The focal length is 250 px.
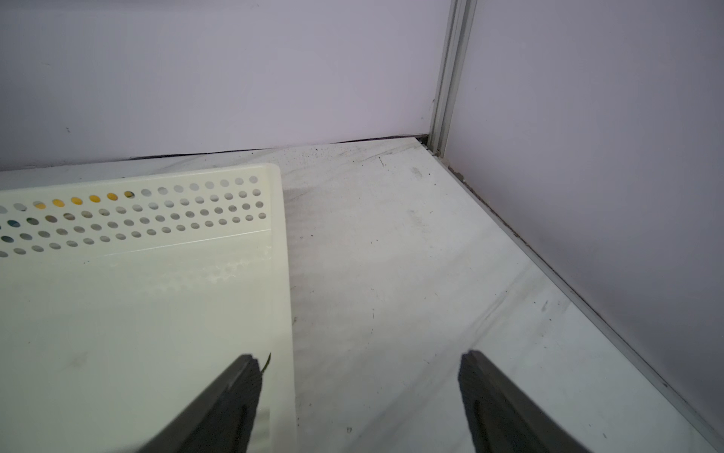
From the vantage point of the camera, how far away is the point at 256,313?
9.13 inches

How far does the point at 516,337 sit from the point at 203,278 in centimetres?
30.5

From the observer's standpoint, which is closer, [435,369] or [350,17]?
[435,369]

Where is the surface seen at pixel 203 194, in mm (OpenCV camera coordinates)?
(-167, -27, 275)

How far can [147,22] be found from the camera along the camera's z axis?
14.08 inches

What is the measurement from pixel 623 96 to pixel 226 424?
1.244 feet

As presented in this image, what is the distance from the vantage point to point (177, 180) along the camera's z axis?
0.260 metres

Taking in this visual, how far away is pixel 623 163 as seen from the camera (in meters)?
0.251

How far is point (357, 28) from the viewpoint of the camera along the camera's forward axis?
16.62 inches

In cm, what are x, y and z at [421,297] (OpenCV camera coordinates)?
(6.3, 7.1, 25.3)

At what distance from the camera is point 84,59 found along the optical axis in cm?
36.3

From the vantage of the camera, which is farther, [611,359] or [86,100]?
[86,100]

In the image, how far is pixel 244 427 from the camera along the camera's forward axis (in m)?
0.086

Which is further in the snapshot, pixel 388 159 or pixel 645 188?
pixel 388 159

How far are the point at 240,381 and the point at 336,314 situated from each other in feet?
0.509

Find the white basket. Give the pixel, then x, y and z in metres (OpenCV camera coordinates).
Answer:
(156, 211), at (-0.215, -0.009, 0.271)

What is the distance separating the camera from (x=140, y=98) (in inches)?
15.87

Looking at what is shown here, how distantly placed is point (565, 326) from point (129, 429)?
0.354 m
